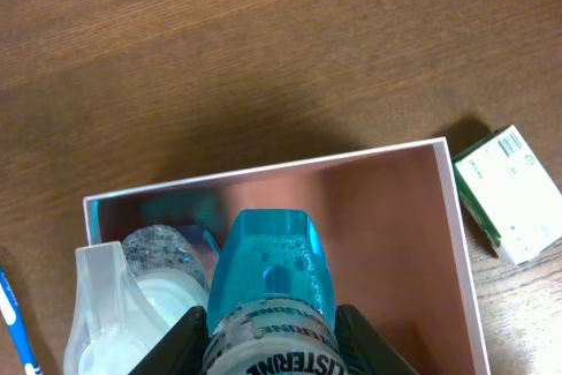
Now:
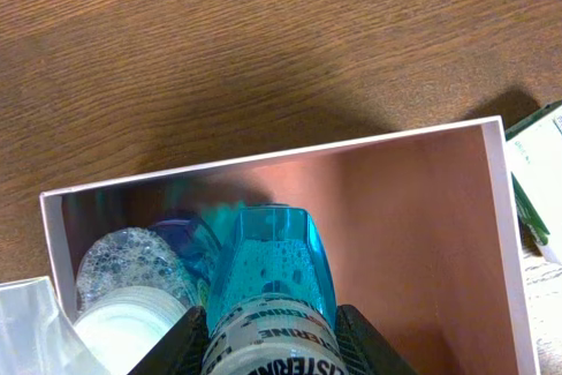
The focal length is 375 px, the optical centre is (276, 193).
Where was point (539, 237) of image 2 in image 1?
[494, 240]
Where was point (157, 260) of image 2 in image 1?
[176, 250]
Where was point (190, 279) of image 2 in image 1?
[202, 268]
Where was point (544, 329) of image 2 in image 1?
[503, 322]
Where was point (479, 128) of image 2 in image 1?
[431, 147]
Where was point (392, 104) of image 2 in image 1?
[368, 129]
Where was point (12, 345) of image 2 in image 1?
[96, 287]
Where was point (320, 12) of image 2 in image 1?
[307, 53]
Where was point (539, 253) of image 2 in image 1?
[496, 255]
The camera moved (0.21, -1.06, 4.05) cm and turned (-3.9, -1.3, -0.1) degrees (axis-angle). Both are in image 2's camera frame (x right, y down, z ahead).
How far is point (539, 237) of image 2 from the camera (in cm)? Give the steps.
Same point in image 1: (494, 240)
Lens distortion: small
Corrected for the turn = (494, 240) rotated by (3.9, 1.3, 0.1) degrees = (504, 215)
Shift in x = 504 - 539 = -35 px
Pixels from centre = 504 - 276 = 228 px
Depth = (focal length * move right - pixels from centre * move ahead) / shift = (375 * 0.21 - 228 * 4.05) / (-35) = (78.75 - 923.4) / (-35) = -844.65 / (-35) = 24.1 cm
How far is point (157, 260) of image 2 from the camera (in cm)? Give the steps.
Same point in image 1: (176, 250)
Lens distortion: small
Corrected for the turn = (176, 250) rotated by (3.9, 1.3, 0.1) degrees = (186, 224)
Shift in y = 224 - 260 = -36 px
Pixels from centre = 224 - 193 = 31 px
Depth = (focal length * move down - pixels from centre * move ahead) / shift = (375 * (-1.06) - 31 * 4.05) / (-36) = (-397.5 - 125.55) / (-36) = -523.05 / (-36) = 14.5 cm
